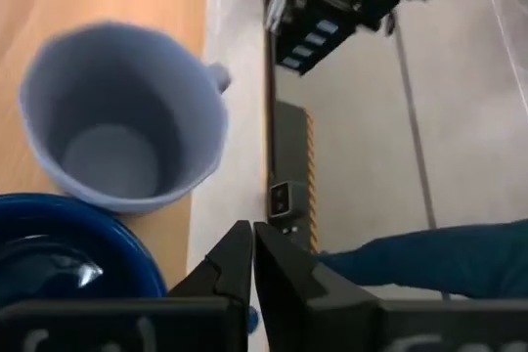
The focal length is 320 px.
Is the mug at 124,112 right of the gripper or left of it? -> left
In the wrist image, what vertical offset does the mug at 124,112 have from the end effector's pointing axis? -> 2.4cm up
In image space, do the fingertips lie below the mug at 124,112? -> yes
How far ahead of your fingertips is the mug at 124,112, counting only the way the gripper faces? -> 12.5cm
